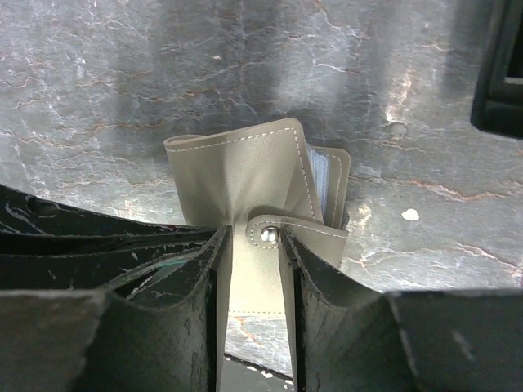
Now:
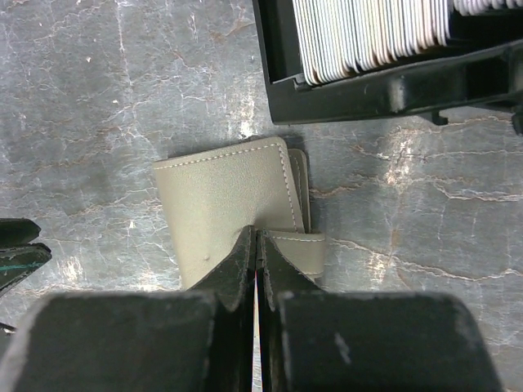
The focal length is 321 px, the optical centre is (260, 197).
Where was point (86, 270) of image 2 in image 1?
hidden
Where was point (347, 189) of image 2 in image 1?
[496, 195]
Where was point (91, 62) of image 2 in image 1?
[189, 0]
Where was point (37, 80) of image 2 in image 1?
[107, 15]
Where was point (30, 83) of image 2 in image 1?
[96, 18]
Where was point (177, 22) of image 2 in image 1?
out of view
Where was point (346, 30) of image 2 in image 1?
out of view
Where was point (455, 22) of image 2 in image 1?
moved
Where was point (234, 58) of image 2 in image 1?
[401, 22]
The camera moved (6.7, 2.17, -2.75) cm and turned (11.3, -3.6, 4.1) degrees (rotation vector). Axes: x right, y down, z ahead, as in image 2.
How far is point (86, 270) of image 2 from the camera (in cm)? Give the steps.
Match in image 1: hidden, so can't triangulate
Depth ~ 22.3 cm
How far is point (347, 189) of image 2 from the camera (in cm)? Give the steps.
Match in image 1: (496, 195)
Lens distortion: small
Without the rotation = (496, 195) rotated by (-11.3, 3.6, -4.1) degrees = (534, 242)
Disparity in x = 534 - 347 = 187 px
Pixels from centre = 534 - 260 = 274 px
Depth = (focal length * move right - pixels from centre * move ahead) / disparity = (321 * 6.7 - 274 * (-2.75)) / 187 = (2150.7 - (-753.5)) / 187 = 2904.2 / 187 = 15.5 cm
